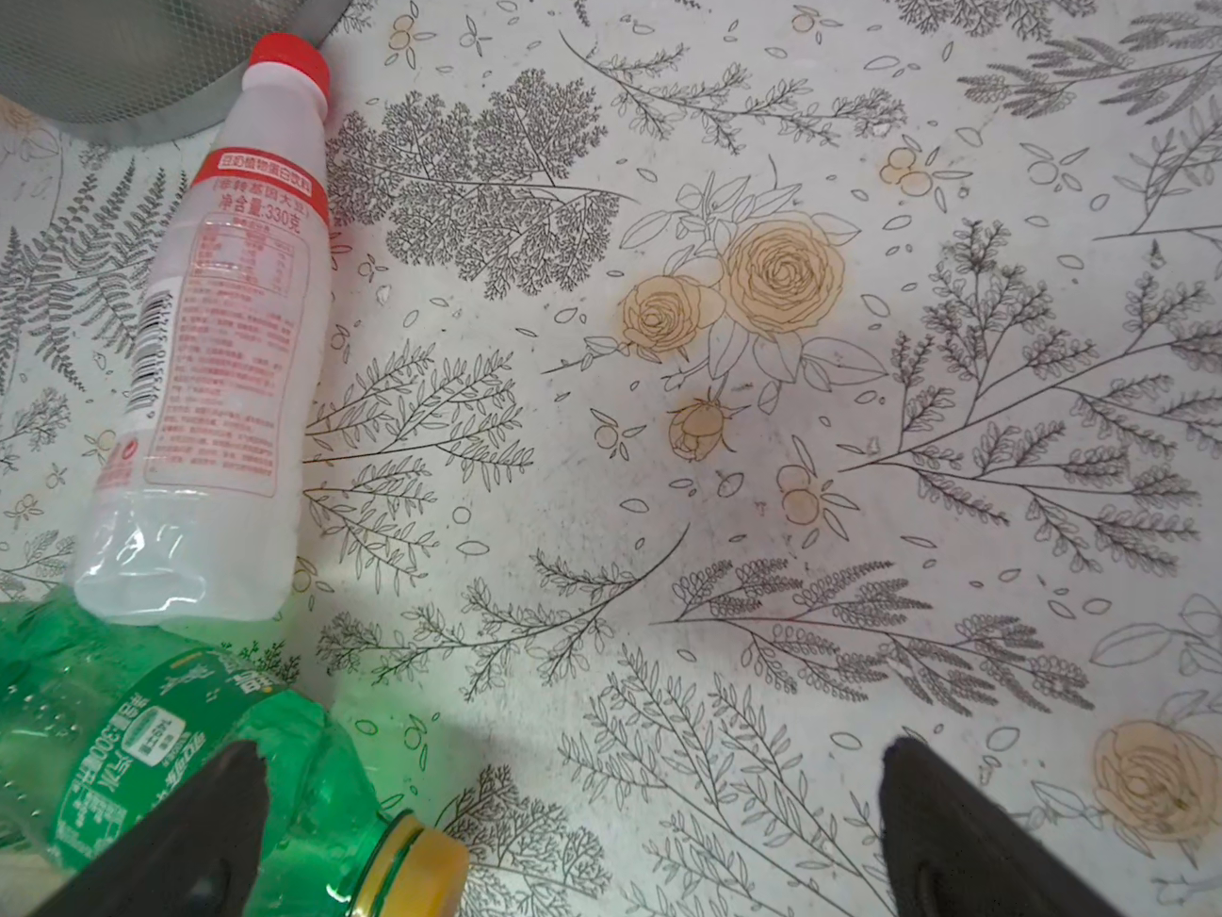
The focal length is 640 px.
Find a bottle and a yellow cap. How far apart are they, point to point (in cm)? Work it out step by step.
Bottle: pixel (185, 548), depth ≈ 16.8 cm
Yellow cap: pixel (405, 906), depth ≈ 15.2 cm
Difference in the image plane ≈ 10.0 cm
Depth difference = 16.8 − 15.2 = 1.6 cm
Straight-line distance = √(difference in the image plane² + depth difference²) = √(10.0² + 1.6²) = 10.1 cm
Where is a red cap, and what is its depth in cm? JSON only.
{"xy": [285, 49], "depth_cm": 24.5}
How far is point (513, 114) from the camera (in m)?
0.249
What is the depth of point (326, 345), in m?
0.243
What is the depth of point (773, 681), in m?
0.184
